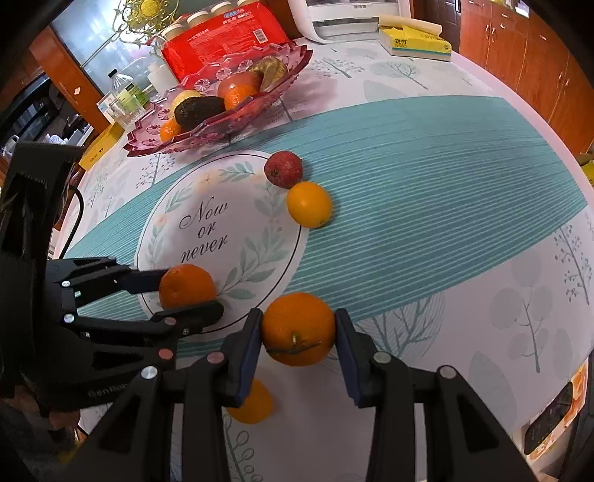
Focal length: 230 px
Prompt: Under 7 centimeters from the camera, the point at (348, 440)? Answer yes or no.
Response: No.

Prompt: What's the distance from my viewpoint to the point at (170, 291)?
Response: Approx. 13.9 centimeters.

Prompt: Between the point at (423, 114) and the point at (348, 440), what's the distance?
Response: Approx. 32.1 centimeters.

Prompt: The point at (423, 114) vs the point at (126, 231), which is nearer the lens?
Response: The point at (423, 114).

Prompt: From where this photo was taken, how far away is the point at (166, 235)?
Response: Approx. 21.1 centimeters.

